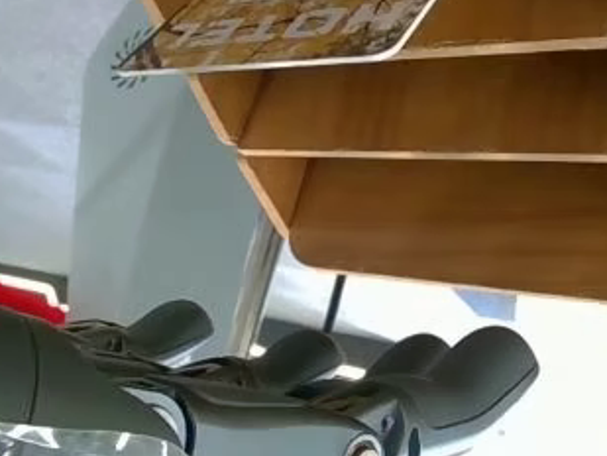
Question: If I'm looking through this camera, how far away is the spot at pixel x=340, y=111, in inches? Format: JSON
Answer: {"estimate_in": 9}

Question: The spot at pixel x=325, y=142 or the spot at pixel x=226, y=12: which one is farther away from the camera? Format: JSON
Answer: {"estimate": "spot at pixel x=325, y=142"}

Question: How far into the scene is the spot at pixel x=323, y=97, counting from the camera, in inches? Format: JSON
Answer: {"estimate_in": 9}

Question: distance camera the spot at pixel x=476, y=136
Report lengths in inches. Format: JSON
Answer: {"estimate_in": 8}

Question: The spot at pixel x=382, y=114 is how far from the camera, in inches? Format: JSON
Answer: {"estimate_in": 8}

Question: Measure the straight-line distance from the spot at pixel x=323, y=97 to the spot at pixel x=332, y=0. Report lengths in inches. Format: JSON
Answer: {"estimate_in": 3}

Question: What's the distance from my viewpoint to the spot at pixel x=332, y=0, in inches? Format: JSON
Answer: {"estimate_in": 6}

